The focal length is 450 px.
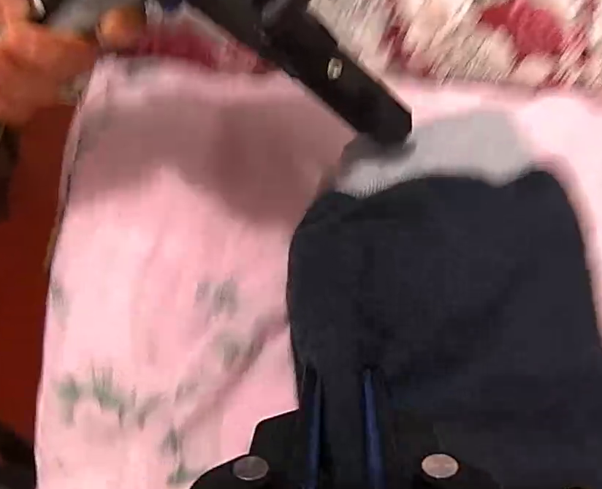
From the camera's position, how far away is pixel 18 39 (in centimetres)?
12.7

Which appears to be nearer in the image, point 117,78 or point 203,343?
point 203,343

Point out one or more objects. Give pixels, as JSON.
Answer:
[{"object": "dark navy pants", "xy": [446, 288]}]

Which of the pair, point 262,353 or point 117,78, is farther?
point 117,78

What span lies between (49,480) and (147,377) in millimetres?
55

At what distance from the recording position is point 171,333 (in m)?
0.164

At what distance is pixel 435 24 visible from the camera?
0.288 meters

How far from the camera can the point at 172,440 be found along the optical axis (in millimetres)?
138

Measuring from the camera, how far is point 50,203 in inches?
51.39

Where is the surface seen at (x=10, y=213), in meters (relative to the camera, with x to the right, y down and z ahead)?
(-0.979, -0.116, 1.278)

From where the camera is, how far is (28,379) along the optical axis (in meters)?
0.958

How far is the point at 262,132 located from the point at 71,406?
0.592 ft

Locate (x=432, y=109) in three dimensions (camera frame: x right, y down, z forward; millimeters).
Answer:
(92, -97, 299)

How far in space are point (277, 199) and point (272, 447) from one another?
0.151 meters

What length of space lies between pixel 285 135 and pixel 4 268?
1269mm

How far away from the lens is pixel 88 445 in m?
0.132

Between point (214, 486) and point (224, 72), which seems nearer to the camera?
point (214, 486)

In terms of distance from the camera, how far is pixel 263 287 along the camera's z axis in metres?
0.183
